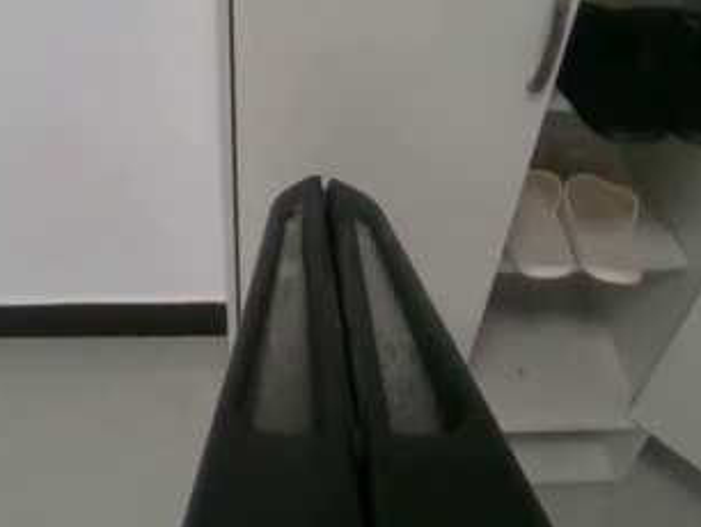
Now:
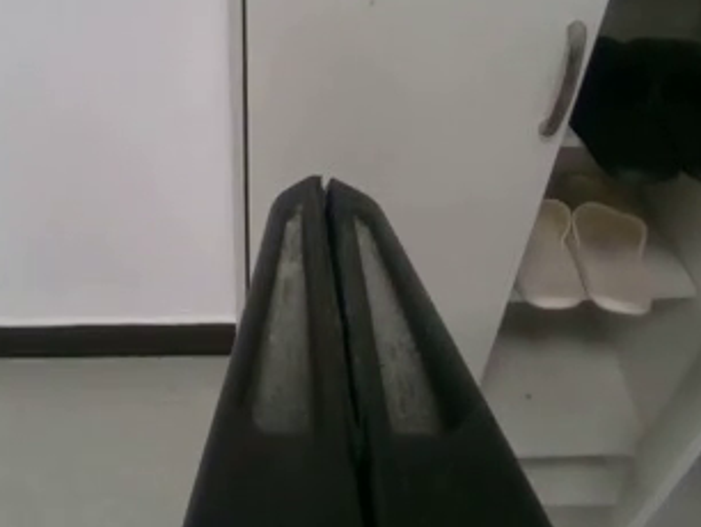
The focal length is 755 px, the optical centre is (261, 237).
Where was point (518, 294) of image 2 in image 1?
[508, 264]
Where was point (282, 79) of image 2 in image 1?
[270, 32]
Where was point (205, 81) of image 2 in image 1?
[196, 53]
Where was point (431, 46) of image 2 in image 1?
out of view
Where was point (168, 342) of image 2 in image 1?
[161, 321]
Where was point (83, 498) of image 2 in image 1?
[76, 474]
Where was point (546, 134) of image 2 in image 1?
[532, 90]
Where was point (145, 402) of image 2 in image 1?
[138, 380]
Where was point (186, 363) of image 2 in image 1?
[178, 343]
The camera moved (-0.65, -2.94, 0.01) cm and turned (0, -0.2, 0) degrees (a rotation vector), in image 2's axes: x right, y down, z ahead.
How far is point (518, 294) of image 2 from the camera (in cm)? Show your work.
Same point in image 1: (508, 264)
Lens distortion: small
With the camera's turn undone = (508, 264) rotated by (0, 0.2, 0) degrees = (511, 264)
Shift in y = 264 - 294 = -30 px
Pixels from centre = 264 - 237 = 27 px
Depth = (focal length * move down - pixels from centre * move ahead) / shift = (755 * (-2.94) - 27 * 0.01) / (-30) = (-2219.7 - 0.27) / (-30) = -2219.97 / (-30) = 74.0 cm
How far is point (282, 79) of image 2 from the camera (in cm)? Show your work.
Same point in image 1: (270, 32)
Lens distortion: small
With the camera's turn undone = (270, 32) rotated by (0, 0.2, 0) degrees = (273, 32)
Shift in y = 32 - 79 = -47 px
Pixels from centre = 32 - 237 = -205 px
Depth = (focal length * move down - pixels from centre * move ahead) / shift = (755 * (-2.94) - (-205) * 0.01) / (-47) = (-2219.7 - (-2.05)) / (-47) = -2217.65 / (-47) = 47.2 cm
